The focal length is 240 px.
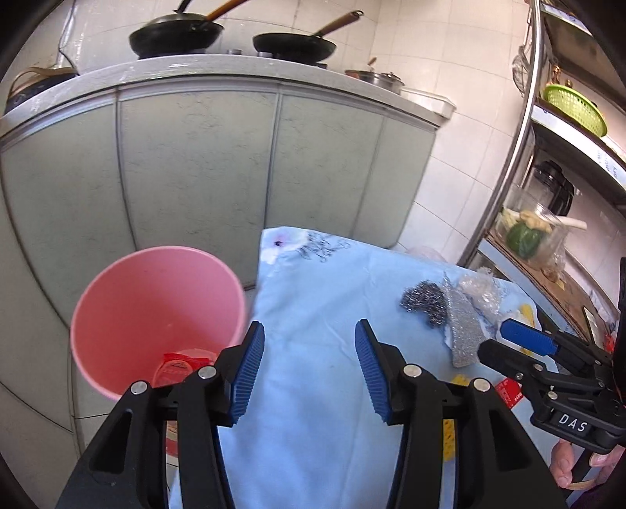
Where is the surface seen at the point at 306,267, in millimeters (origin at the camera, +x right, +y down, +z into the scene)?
(-6, 1, 328)

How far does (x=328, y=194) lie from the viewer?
785 mm

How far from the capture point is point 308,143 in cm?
62.2

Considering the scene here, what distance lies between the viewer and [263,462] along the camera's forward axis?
139mm

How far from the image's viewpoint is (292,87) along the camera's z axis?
1.595ft

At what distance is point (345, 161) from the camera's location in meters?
0.73

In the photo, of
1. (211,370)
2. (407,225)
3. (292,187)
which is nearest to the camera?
(211,370)

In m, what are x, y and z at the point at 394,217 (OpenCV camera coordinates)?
(0.395, -0.231, 1.087)

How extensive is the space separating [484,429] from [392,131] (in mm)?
911

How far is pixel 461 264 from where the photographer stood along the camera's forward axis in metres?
0.58

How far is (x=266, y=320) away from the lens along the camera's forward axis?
246 millimetres

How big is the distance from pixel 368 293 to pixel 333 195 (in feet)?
1.84

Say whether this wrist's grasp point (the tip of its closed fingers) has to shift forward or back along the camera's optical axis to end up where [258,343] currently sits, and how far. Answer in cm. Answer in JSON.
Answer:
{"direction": "back", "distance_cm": 2.3}

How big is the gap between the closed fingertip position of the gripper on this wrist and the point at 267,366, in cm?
10.6

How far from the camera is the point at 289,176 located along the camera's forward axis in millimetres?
665

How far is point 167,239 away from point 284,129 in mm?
426

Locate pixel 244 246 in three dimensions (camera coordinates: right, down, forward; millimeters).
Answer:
(-207, -64, 735)

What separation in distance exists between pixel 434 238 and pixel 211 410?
3.882 ft

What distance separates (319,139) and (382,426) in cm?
68.4

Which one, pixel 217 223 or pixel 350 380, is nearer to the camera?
pixel 350 380

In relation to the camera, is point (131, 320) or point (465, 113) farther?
point (465, 113)

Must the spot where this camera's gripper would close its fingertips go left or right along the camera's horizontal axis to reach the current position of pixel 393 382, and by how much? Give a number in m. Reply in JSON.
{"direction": "right", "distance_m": 0.029}

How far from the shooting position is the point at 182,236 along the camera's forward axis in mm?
593

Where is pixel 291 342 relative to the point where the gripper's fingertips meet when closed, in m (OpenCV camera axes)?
(-0.019, 0.042, 0.105)

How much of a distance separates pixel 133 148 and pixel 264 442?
0.58 meters

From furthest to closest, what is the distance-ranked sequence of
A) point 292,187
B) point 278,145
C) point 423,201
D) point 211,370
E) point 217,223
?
point 423,201, point 292,187, point 217,223, point 278,145, point 211,370

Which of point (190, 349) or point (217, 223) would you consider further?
point (217, 223)
